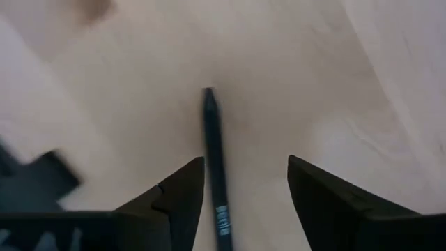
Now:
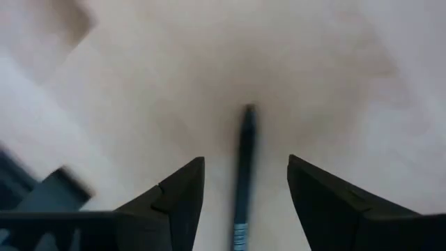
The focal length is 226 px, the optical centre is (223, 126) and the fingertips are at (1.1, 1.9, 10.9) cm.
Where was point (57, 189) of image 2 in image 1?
[48, 173]
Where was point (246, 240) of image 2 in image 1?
[228, 223]
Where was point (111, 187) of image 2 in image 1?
[100, 175]
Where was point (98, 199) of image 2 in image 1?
[88, 186]
